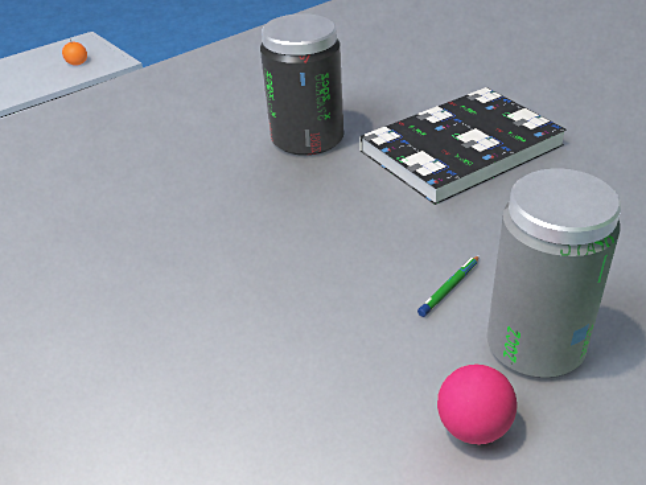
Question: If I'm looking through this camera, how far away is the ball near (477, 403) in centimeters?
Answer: 48.0cm.

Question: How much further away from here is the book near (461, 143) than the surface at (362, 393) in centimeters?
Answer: That's about 24.4cm.

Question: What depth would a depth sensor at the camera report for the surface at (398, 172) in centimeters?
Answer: Estimated at 78.9cm.

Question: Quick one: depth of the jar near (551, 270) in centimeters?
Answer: It's 48.5cm away.

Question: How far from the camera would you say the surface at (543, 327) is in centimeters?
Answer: That's 51.8cm.

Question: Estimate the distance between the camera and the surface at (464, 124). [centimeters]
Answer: Approximately 83.3cm.

